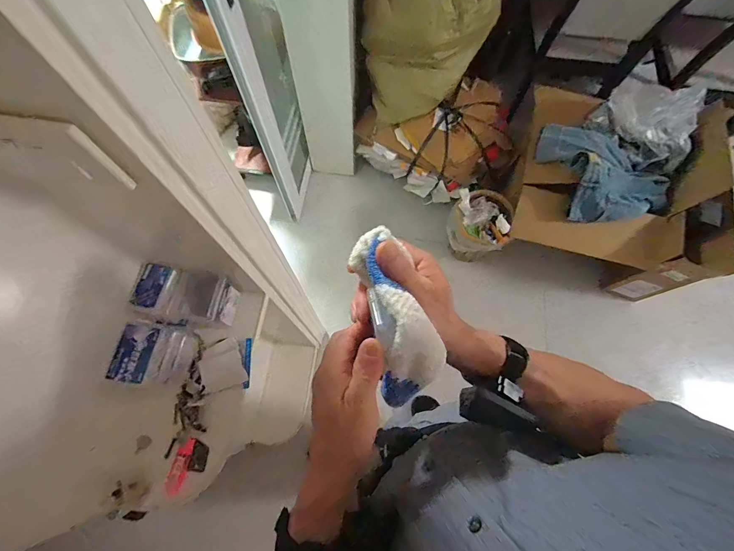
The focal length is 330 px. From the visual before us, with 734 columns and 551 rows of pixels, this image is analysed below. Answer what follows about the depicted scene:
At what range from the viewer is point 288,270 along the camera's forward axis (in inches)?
29.04

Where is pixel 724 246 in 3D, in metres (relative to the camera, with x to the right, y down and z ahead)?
(1.289, -0.104, 1.211)

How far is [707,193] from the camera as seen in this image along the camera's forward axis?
125.1 centimetres

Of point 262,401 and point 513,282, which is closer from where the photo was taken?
point 262,401

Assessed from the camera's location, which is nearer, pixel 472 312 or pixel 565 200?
pixel 565 200

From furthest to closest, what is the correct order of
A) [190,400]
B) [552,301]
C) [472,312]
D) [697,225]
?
1. [472,312]
2. [552,301]
3. [697,225]
4. [190,400]

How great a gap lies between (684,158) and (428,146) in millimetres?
961

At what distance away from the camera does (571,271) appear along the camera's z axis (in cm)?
151.8

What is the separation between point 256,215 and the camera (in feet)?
1.66

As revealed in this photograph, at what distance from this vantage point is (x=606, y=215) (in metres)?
1.28

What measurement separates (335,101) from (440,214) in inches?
28.93

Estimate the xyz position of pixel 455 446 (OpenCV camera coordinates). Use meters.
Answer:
(0.104, 0.199, 0.393)

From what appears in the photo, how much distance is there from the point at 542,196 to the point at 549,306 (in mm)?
617

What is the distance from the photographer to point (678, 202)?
1296 mm

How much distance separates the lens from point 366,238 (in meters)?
0.30

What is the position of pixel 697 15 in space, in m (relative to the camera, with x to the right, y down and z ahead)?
(1.353, -1.066, 1.366)

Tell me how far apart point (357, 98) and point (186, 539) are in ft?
7.00

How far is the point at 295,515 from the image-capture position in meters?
0.29

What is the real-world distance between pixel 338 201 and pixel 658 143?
1396 millimetres

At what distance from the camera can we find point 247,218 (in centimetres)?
46.5

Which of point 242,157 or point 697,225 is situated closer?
point 697,225

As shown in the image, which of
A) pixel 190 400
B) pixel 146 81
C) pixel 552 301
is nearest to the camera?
pixel 146 81

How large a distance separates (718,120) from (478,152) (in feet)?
2.73
